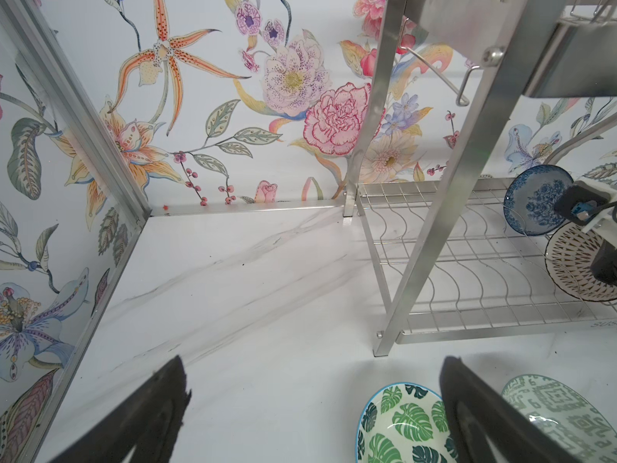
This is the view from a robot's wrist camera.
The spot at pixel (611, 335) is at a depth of 15 inches.
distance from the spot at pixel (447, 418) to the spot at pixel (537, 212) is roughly 22 inches
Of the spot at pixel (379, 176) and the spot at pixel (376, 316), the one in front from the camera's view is the spot at pixel (376, 316).
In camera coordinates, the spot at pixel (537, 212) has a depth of 19 inches.
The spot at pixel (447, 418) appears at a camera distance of 4 inches.
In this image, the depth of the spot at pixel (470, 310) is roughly 16 inches.
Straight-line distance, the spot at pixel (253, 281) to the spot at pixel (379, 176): 14 inches.
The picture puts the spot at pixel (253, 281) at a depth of 18 inches.
